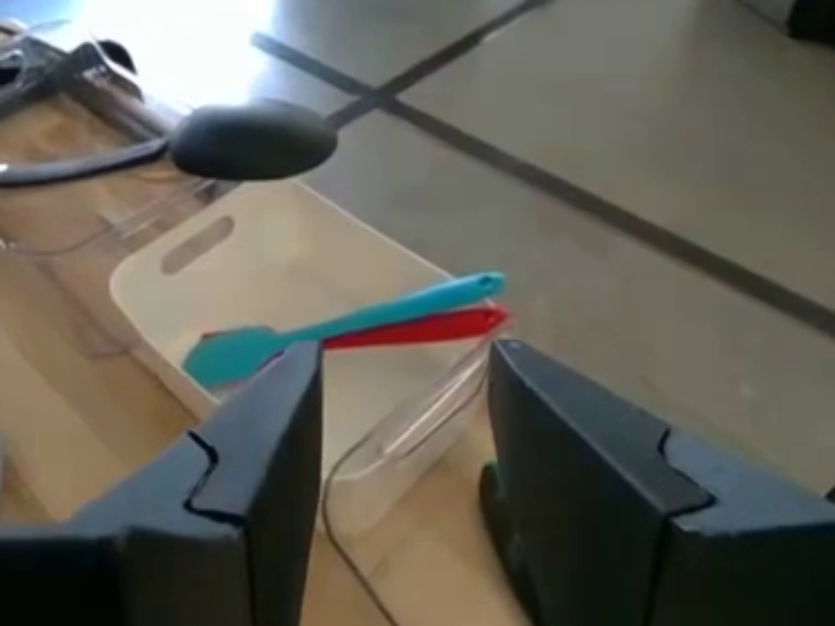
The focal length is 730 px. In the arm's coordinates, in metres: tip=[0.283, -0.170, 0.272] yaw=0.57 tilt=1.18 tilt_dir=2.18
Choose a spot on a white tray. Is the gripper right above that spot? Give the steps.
White tray: pixel (309, 283)
Where the gripper would land: below the image
Offset right in the image ≈ -0.062 m
Offset up in the image ≈ 0.283 m
Image right, in the arm's axes = (cos(yaw), sin(yaw)) = (cos(0.57), sin(0.57)) = (0.842, 0.540)
Image up, in the arm's axes = (-sin(yaw), cos(yaw)) = (-0.540, 0.842)
Move = offset right · image right + offset up · image up = -0.062 · (0.842, 0.540) + 0.283 · (-0.540, 0.842) = (-0.205, 0.205) m
New position = tip + move = (0.283, -0.170) + (-0.205, 0.205) = (0.078, 0.035) m
Length of the move = √((-0.205)² + 0.205²) = 0.290 m
Lined up (within 0.02 m)? 0.290 ≥ 0.02, so no
